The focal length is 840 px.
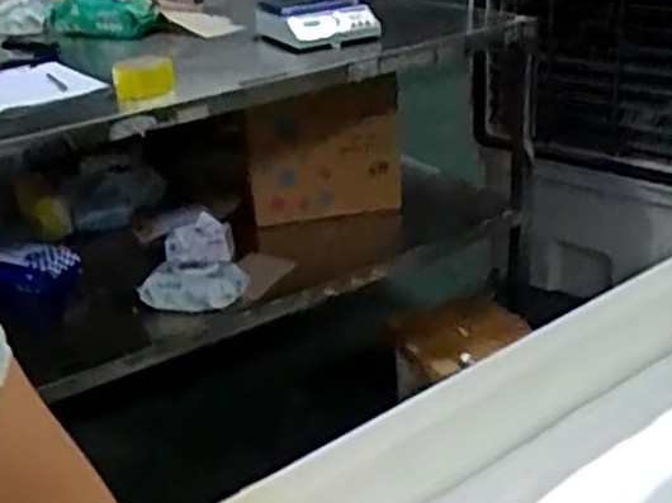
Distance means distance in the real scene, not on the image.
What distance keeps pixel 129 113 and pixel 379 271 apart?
2.350 feet

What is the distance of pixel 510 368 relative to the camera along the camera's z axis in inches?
22.04

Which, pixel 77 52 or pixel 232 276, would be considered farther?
pixel 77 52

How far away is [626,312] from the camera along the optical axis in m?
0.644

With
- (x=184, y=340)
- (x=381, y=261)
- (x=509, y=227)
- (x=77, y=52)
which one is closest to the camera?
(x=184, y=340)

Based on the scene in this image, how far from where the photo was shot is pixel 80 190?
1.988 metres

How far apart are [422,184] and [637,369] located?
171.0 cm

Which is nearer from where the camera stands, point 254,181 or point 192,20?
point 192,20

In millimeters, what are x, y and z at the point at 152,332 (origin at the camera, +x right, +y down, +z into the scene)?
(-350, 155, 1592)

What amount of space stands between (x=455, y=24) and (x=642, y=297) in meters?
1.739

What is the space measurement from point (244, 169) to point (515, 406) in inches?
59.63

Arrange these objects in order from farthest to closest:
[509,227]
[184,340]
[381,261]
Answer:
[509,227] → [381,261] → [184,340]

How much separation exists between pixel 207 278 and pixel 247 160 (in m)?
0.519

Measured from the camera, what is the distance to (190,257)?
174.0cm

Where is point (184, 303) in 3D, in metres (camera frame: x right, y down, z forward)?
(-0.283, 0.097, 1.557)

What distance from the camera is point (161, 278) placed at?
1561 millimetres

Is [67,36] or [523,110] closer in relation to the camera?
[67,36]

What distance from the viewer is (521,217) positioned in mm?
2160

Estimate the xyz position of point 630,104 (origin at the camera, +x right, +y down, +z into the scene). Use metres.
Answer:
(0.705, -0.352, 2.022)

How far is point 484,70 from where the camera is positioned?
7.482 feet

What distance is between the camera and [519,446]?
585 millimetres

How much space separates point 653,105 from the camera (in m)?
1.966

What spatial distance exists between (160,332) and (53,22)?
0.764m
